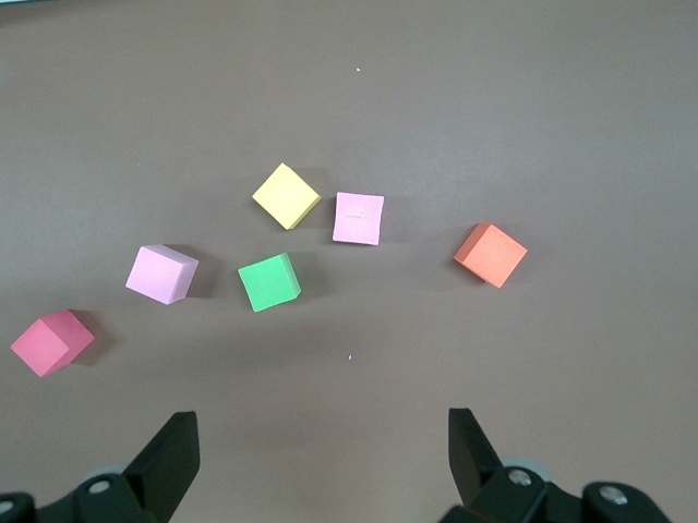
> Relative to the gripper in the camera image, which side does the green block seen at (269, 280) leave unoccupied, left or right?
Right
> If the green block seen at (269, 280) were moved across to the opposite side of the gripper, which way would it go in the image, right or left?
Right
